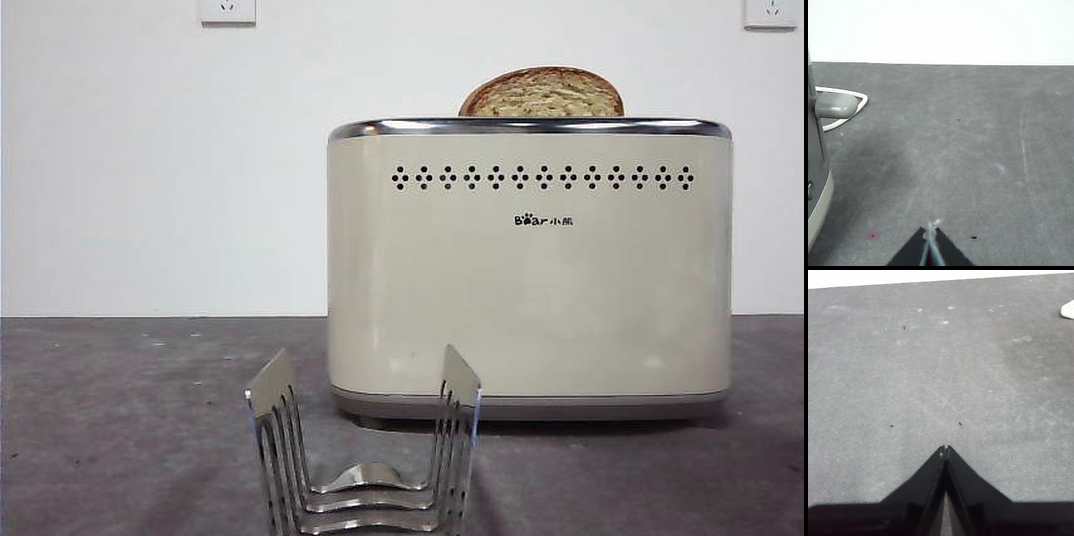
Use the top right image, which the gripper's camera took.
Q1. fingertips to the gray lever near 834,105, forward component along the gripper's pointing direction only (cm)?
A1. Approximately 13.5 cm.

